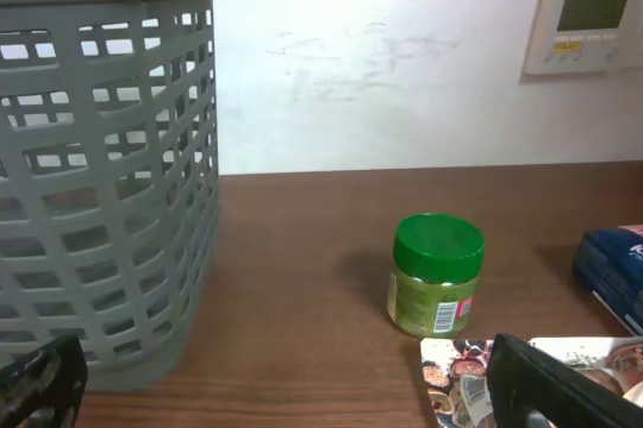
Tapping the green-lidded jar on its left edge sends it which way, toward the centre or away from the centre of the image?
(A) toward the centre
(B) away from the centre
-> (B) away from the centre
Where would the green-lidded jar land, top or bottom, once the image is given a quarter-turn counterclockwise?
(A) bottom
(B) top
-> (B) top
